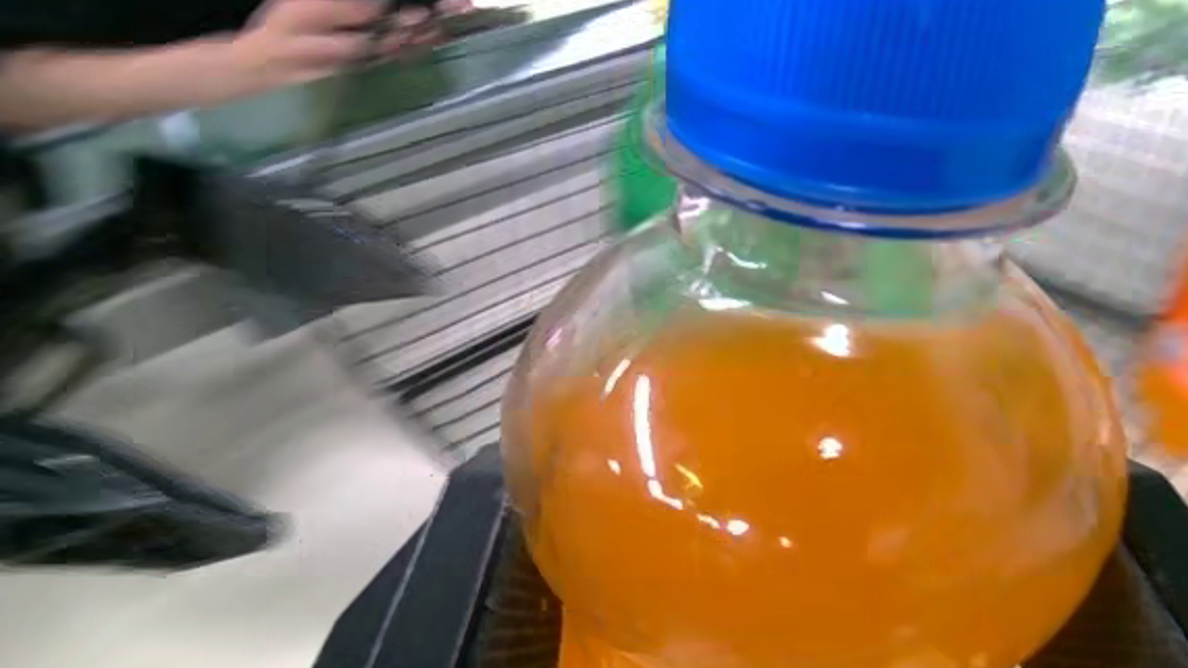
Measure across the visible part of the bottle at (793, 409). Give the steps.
Real size ≈ 5.4 cm
Edges: (504, 409), (1116, 409)
Apparent size = 1116 - 504 = 612 px
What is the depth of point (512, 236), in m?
0.458
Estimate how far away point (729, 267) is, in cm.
6.4
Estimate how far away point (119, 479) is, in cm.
12.2
